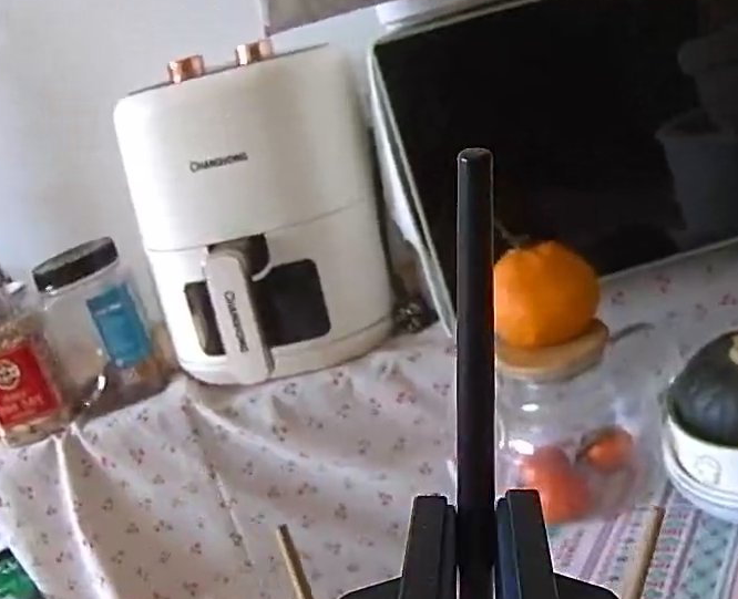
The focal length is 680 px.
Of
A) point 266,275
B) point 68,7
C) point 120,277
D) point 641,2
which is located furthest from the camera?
point 68,7

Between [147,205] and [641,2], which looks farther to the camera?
[147,205]

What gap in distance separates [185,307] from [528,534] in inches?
27.36

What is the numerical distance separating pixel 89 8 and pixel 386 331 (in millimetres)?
558

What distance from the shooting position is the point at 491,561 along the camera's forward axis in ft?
0.379

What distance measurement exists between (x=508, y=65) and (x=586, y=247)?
170 mm

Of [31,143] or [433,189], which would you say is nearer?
[433,189]

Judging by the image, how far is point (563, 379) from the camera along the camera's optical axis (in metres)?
0.567

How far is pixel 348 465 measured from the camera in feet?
2.581

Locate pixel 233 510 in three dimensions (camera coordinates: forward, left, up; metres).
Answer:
(0.801, 0.140, -0.212)

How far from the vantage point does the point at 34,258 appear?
103.6cm

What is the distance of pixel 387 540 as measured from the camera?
2.672 feet

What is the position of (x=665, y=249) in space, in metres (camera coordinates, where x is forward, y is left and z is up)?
(0.680, -0.257, 0.044)

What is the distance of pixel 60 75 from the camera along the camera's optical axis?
3.162 feet

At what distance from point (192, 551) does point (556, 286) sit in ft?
1.594

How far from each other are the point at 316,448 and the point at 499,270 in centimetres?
30.1

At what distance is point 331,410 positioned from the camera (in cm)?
77.3

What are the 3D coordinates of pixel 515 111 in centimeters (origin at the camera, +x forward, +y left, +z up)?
(63.7, -11.6, 15.1)

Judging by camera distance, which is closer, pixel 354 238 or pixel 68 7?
pixel 354 238

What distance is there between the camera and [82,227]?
3.356 feet

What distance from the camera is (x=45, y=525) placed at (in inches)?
31.60

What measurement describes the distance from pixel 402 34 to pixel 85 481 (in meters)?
0.530

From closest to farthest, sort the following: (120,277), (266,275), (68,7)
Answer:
(266,275), (120,277), (68,7)
